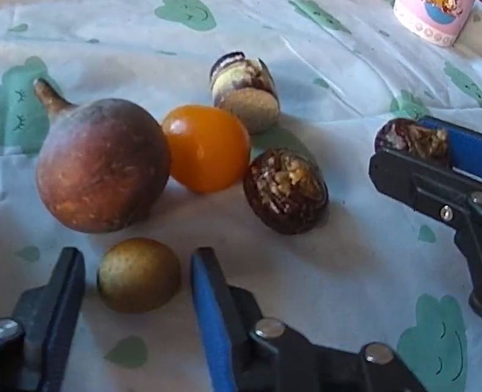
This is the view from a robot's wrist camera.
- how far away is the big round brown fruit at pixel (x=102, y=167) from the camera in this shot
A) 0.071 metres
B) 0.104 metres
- B
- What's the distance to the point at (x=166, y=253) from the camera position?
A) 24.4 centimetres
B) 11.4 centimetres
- B
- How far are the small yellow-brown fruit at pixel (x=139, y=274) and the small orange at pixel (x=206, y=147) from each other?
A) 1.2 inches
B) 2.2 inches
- B
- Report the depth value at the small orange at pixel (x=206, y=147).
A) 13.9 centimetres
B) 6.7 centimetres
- A
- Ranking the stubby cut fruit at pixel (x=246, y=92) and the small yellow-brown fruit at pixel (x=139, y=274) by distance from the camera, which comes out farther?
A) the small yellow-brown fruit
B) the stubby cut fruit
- B
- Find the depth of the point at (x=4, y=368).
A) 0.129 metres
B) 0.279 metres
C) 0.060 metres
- C
